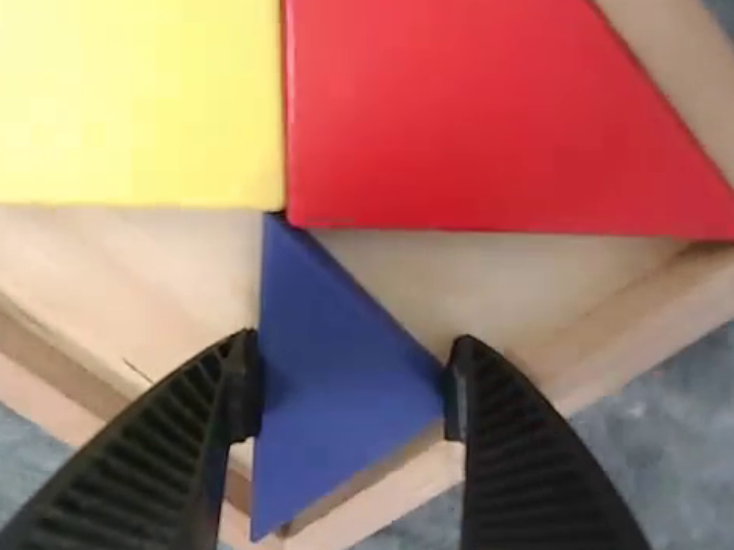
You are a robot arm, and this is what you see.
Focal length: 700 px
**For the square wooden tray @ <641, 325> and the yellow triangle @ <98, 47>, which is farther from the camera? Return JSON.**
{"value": "square wooden tray"}

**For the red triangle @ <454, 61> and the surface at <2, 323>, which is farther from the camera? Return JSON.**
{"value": "surface at <2, 323>"}

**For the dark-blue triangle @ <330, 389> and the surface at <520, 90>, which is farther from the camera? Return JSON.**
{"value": "dark-blue triangle @ <330, 389>"}

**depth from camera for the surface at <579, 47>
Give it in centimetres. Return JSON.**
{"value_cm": 9.7}

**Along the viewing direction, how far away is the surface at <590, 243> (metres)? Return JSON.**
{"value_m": 0.120}

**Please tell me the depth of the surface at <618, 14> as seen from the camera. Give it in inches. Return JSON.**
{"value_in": 3.8}

